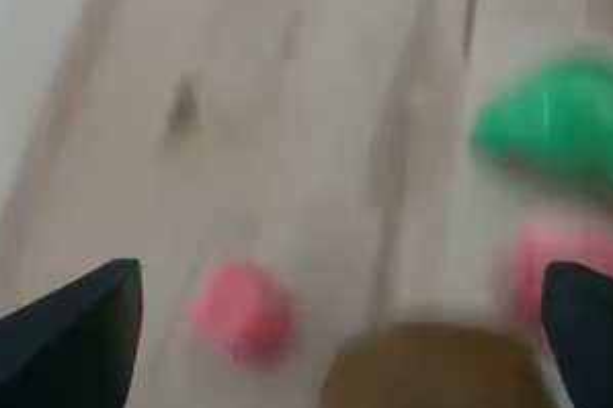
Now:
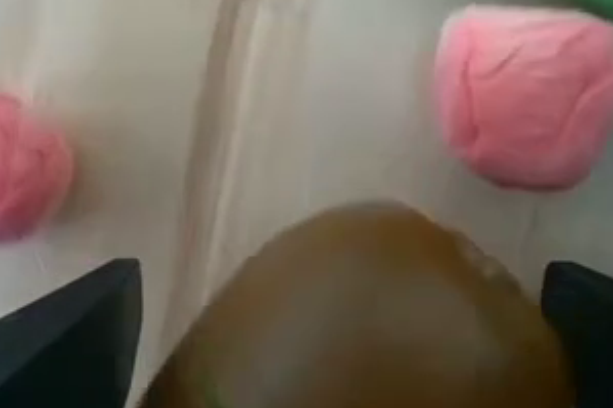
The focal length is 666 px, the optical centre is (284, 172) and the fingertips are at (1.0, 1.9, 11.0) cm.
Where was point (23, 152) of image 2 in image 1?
[273, 300]
